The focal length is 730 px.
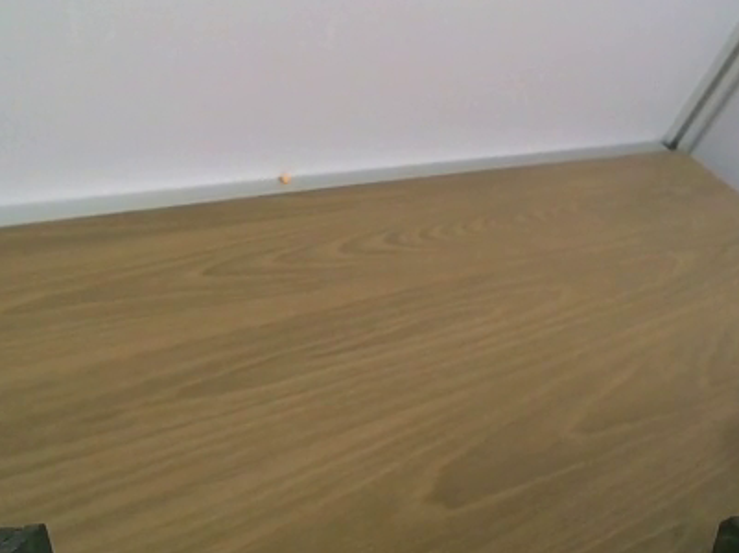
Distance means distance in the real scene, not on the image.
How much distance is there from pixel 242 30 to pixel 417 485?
26.5 cm

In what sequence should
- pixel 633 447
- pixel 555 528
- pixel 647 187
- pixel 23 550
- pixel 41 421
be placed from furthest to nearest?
pixel 647 187 → pixel 633 447 → pixel 555 528 → pixel 41 421 → pixel 23 550

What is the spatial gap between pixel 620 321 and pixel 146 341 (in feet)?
1.032

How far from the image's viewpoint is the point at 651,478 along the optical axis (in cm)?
38.5

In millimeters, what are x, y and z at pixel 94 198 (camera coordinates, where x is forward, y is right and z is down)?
(420, -158, -45)

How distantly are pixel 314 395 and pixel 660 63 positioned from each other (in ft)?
1.796

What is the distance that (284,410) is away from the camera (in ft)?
1.120

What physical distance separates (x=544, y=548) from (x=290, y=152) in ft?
1.006

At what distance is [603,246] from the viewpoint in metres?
0.566

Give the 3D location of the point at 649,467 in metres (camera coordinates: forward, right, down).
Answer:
(0.392, 0.155, 0.106)

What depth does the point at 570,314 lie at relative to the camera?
48.1 centimetres

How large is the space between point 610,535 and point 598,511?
0.013m

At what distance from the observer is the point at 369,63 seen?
48.7cm

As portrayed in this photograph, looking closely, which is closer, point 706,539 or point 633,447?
point 706,539

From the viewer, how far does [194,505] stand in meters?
0.289

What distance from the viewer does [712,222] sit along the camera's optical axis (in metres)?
0.672

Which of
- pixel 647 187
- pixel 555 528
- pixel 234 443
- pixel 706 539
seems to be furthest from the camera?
pixel 647 187

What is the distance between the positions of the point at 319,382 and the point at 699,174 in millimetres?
559

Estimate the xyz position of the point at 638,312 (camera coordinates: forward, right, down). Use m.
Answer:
(0.509, 0.191, 0.026)

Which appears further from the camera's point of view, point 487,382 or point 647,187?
point 647,187

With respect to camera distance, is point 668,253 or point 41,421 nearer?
point 41,421

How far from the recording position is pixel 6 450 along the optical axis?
28.1 centimetres

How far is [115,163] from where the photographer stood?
1.395 ft
